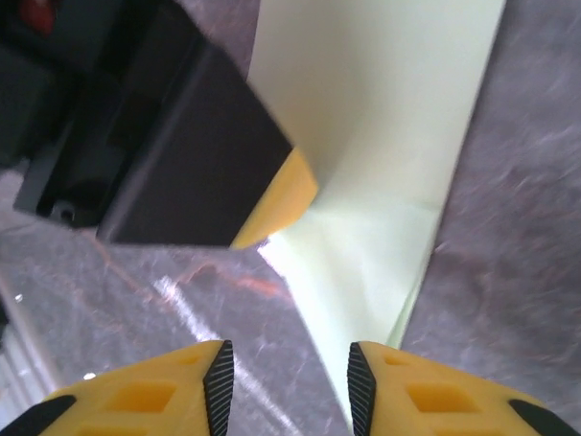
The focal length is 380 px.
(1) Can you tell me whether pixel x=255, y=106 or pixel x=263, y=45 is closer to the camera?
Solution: pixel x=255, y=106
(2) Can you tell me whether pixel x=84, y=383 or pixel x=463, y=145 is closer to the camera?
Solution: pixel x=84, y=383
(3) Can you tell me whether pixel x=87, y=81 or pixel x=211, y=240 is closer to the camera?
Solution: pixel x=87, y=81
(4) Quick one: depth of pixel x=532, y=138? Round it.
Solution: Roughly 0.11 m from the viewpoint.
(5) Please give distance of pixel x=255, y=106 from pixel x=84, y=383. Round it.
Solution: 0.07 m
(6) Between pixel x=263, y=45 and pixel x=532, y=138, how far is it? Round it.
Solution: The distance is about 0.11 m.
